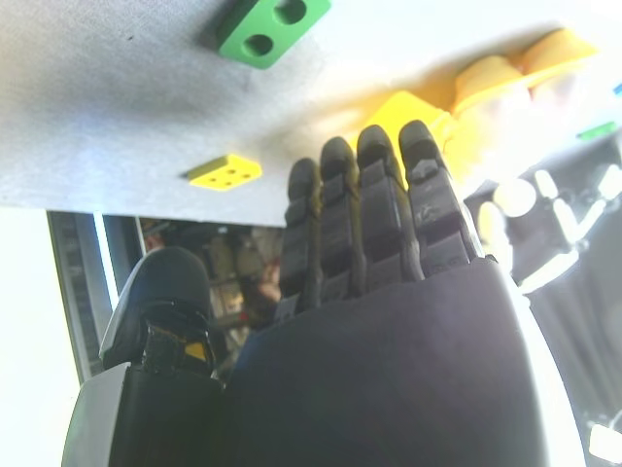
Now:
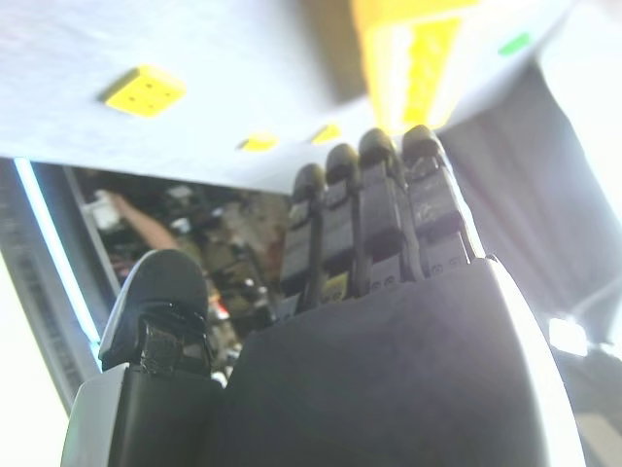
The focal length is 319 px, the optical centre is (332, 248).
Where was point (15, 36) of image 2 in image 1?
[117, 138]
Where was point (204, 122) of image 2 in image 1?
[271, 188]
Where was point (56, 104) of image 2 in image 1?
[140, 180]
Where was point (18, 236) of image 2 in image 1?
[77, 259]
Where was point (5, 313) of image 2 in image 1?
[53, 333]
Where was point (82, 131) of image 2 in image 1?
[157, 197]
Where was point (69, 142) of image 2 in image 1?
[143, 204]
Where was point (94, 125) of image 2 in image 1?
[170, 192]
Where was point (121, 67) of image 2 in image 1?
[207, 157]
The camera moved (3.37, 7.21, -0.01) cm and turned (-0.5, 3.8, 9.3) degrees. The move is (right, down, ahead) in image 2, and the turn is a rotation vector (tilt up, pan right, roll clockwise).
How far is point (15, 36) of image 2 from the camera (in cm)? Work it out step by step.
Match in image 1: (117, 138)
Lens distortion: too large to triangulate
Depth ~ 16.0 cm
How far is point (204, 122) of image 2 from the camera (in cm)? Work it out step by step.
Match in image 1: (271, 188)
Lens distortion: small
Corrected for the turn = (271, 188) rotated by (0.5, -3.8, -9.3) degrees = (239, 197)
Shift in y = 197 - 122 = 75 px
Pixels from centre = 197 - 248 = -51 px
Depth = (focal length * move down - pixels from centre * move ahead) / shift = (319 * 7.21 - (-51) * (-0.01)) / 75 = (2299.99 - 0.51) / 75 = 2299.48 / 75 = 30.7 cm
